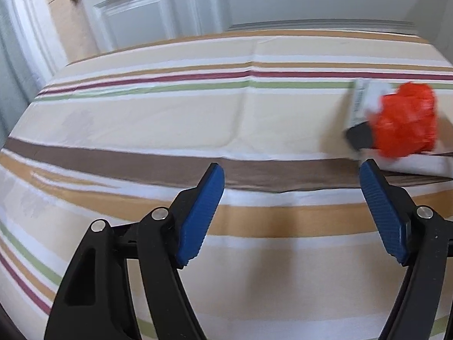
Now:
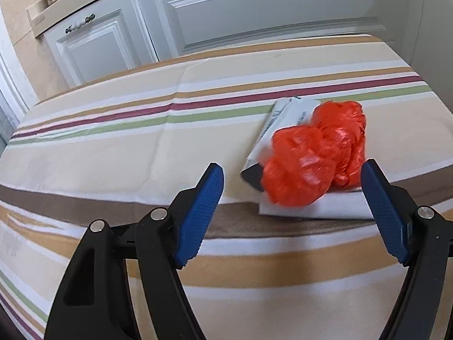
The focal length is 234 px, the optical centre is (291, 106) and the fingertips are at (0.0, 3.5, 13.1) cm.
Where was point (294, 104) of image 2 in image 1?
[374, 83]
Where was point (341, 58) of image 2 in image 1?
[399, 53]
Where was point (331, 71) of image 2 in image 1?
[393, 62]
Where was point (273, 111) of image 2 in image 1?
[355, 86]
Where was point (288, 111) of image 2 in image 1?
[368, 88]
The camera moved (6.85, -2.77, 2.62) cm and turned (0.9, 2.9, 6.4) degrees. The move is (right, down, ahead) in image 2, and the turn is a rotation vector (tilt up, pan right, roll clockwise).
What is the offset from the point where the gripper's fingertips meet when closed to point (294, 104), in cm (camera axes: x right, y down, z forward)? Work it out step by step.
In image 1: (374, 83)
Lens distortion: small
Without the rotation = (374, 83) rotated by (-0.9, -2.9, -6.4) degrees = (358, 79)
Disparity in x = 358 - 294 = 64 px
Pixels from centre = 358 - 291 = 67 px
Depth = (focal length * move right - pixels from centre * move ahead) / disparity = (234 * 6.85 - 67 * 2.62) / 64 = (1602.9 - 175.54) / 64 = 1427.36 / 64 = 22.3 cm
Right of the camera = (x - centre x) * depth / focal length = (294 - 291) * 22.3 / 234 = 0.3 cm
Down from the camera = (y - centre y) * depth / focal length = (104 - 106) * 22.3 / 234 = -0.2 cm
From the fingertips = (right, down, depth) - fingertips = (0.3, -0.2, 22.3) - (0.0, 3.5, 13.1) = (0.3, -3.7, 9.2) cm
Would the fingertips close on that exact spot? no
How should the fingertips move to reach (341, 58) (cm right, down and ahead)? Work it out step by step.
In image 1: (399, 53)
Lens distortion: too large to triangulate
Estimated depth: about 29.2 cm
Right of the camera: about 6.4 cm
Down from the camera: about -6.2 cm
From the fingertips = (right, down, depth) - fingertips = (6.4, -6.2, 29.2) - (0.0, 3.5, 13.1) = (6.4, -9.7, 16.1) cm
Would the fingertips close on that exact spot? no
